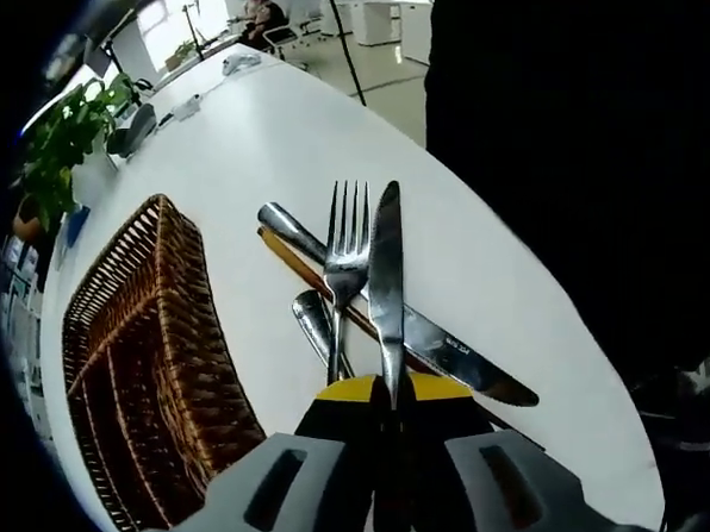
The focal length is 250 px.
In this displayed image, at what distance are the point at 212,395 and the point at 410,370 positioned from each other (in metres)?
0.105

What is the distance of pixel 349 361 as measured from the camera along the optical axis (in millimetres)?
125

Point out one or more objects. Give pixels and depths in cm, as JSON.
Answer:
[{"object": "knife", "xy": [387, 292], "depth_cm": 13.4}, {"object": "white table", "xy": [276, 131], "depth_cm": 23.8}]

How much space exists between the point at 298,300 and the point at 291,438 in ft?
0.284

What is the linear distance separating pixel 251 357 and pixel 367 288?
8.0cm

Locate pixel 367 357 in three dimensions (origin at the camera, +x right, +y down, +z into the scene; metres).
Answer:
(0.006, 0.047, 0.124)

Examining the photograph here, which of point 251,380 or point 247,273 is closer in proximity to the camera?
point 251,380

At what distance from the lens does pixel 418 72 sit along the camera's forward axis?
67.12 inches

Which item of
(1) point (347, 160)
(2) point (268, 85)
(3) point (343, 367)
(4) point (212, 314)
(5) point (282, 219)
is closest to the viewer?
(3) point (343, 367)

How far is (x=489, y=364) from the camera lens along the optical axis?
111 mm

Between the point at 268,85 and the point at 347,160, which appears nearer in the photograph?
the point at 347,160

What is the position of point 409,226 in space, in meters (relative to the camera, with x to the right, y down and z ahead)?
(0.034, -0.025, 0.157)

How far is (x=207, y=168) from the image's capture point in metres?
0.233

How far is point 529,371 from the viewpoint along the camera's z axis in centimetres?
10.4

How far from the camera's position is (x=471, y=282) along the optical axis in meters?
0.134

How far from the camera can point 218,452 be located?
0.077 metres

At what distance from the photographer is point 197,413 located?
83 millimetres

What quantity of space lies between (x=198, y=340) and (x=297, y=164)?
0.158 meters
